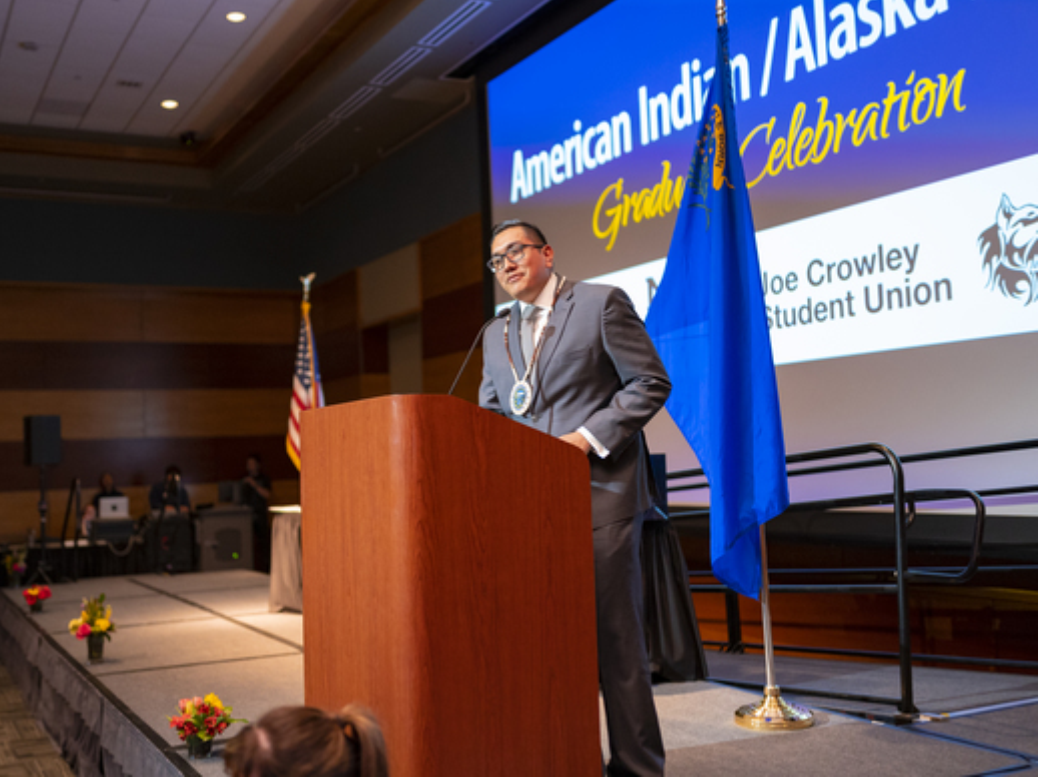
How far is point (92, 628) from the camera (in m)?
4.43
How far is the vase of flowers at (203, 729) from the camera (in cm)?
281.1
